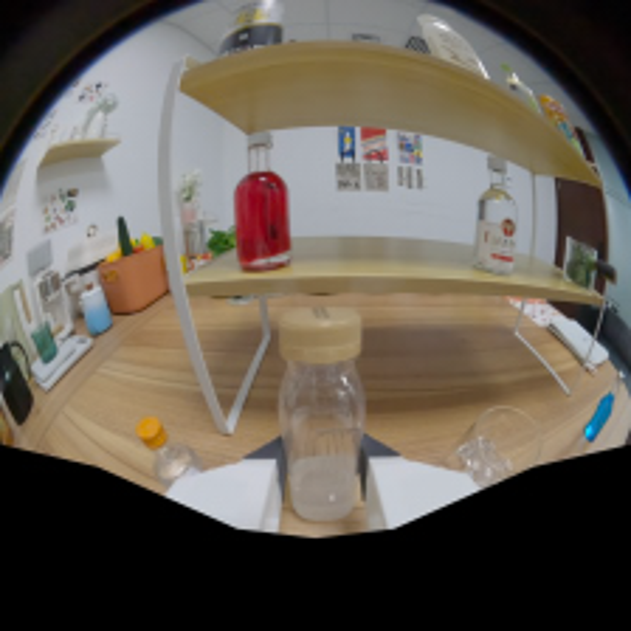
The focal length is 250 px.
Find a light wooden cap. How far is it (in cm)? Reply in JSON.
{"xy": [319, 333], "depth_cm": 8.5}
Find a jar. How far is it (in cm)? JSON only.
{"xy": [319, 398], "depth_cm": 8.9}
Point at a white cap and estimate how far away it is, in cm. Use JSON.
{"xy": [263, 139], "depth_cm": 13.1}
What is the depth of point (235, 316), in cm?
47.9
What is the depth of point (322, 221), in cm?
185.6
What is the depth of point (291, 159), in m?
1.65
